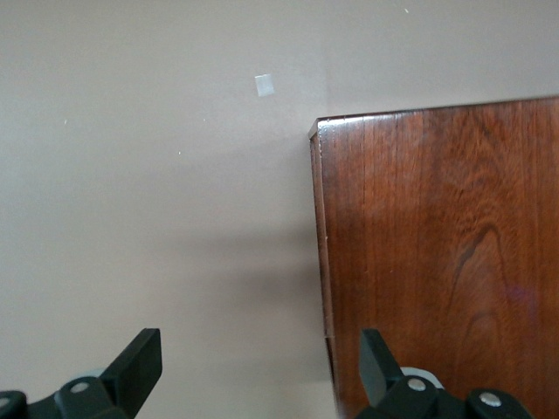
Question: How far is the spot at (149, 132) from where the picture was taken?
Answer: 20.5 inches

Question: The spot at (3, 189) — depth?
Answer: 21.4 inches

Question: How much distance separates the camera from the spot at (235, 285)?
Answer: 22.0 inches

Question: I want to know how far the spot at (442, 94) is from the spot at (58, 23).
Answer: 22.9 inches

